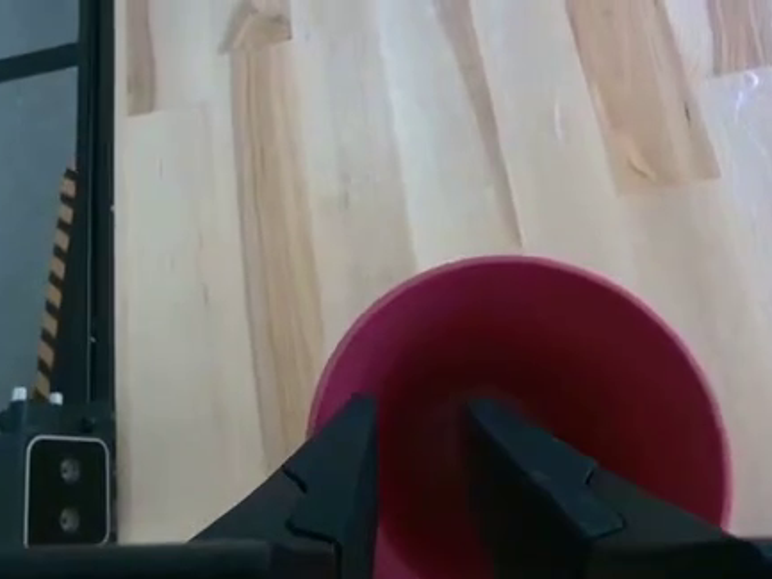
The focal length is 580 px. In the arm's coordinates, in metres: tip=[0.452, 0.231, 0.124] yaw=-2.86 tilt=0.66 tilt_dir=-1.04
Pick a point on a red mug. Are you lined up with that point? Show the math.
Red mug: pixel (512, 328)
Going straight down, the gripper lands at: (465, 453)
Gap right in the image ~ 0.017 m
Gap up in the image ~ 0.023 m
Image right, in the arm's axes = (cos(yaw), sin(yaw)) = (cos(-2.86), sin(-2.86)) = (-0.961, -0.278)
Image up, in the arm's axes = (-sin(yaw), cos(yaw)) = (0.278, -0.961)
Move = gap right * image right + gap up * image up = 0.017 * (-0.961, -0.278) + 0.023 * (0.278, -0.961) = (-0.010, -0.027) m
New position = tip + move = (0.452, 0.231) + (-0.010, -0.027) = (0.442, 0.204) m
Distance to move = sqrt((-0.010)**2 + (-0.027)**2) = 0.029 m
Lined up (within 0.02 m)? 0.029 >= 0.02, so no
